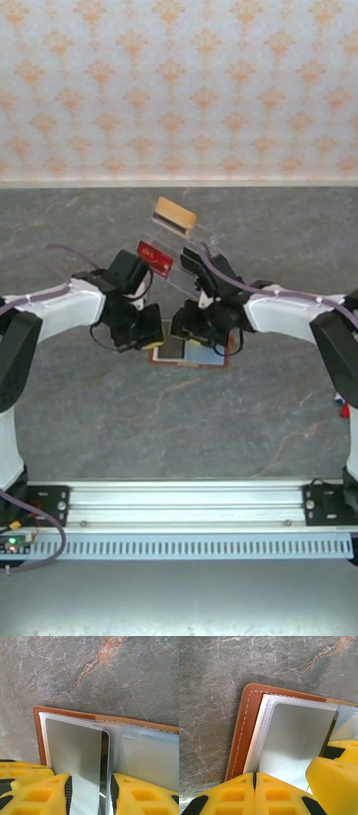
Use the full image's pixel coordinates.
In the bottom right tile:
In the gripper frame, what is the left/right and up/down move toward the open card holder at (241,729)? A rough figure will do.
1 cm to the left, 4 cm up

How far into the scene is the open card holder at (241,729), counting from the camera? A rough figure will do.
8 cm

